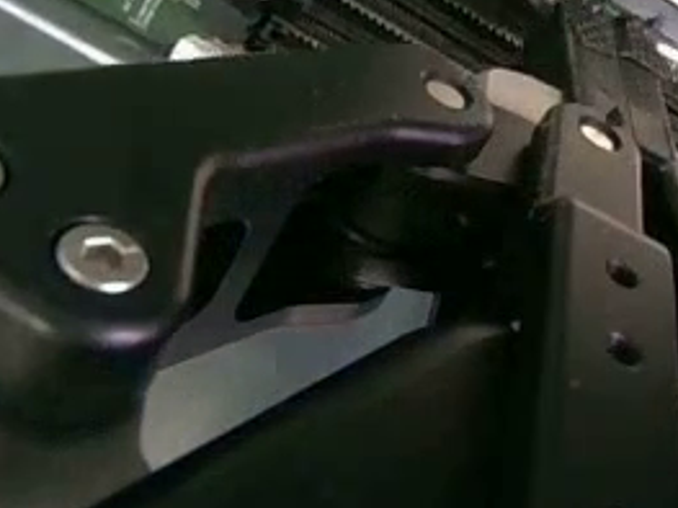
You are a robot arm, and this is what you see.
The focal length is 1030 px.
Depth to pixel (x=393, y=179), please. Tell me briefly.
The camera sees pixel (x=393, y=179) at a depth of 0.106 m.
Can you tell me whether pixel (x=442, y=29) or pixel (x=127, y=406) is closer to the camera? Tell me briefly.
Depth-wise, of pixel (x=442, y=29) and pixel (x=127, y=406), the nearer is pixel (x=127, y=406).
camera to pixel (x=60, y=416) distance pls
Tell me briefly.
From the viewpoint of this photo, pixel (x=60, y=416) is 0.074 m away.
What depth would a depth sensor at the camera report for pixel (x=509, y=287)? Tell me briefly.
The camera is separated from pixel (x=509, y=287) by 0.097 m.
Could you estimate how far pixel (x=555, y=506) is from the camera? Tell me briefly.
In this image, the depth of pixel (x=555, y=506) is roughly 0.065 m.
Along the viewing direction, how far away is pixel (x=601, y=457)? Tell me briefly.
Pixel (x=601, y=457) has a depth from the camera of 0.070 m.
